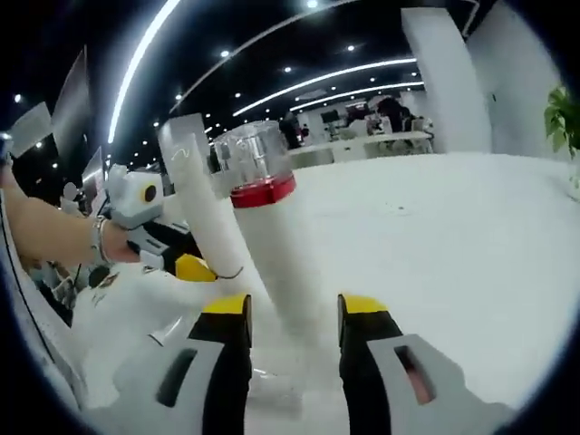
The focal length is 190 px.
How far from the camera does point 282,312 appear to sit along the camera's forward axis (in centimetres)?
15.8

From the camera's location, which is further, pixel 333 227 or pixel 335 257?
pixel 333 227

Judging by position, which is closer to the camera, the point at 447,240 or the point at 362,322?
the point at 362,322

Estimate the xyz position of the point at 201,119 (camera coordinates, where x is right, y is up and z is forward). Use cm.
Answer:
(-250.0, 258.8, 436.5)

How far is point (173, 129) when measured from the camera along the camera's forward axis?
3761mm

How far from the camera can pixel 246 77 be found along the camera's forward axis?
3.33 m

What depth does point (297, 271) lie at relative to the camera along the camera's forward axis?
138mm

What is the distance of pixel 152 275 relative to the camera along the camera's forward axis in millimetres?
322

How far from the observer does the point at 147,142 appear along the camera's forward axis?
163.56 inches

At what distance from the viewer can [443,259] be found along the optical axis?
184mm

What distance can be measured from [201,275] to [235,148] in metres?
0.15

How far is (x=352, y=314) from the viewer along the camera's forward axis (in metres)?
0.08

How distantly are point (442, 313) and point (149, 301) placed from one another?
41.1 centimetres

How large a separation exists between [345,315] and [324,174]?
2.576 feet

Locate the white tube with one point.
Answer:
(201,199)

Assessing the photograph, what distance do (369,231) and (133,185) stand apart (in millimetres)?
355

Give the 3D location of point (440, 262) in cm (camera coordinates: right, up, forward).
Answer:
(18.4, -6.1, 18.2)

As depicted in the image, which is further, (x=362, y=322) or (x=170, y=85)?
(x=170, y=85)
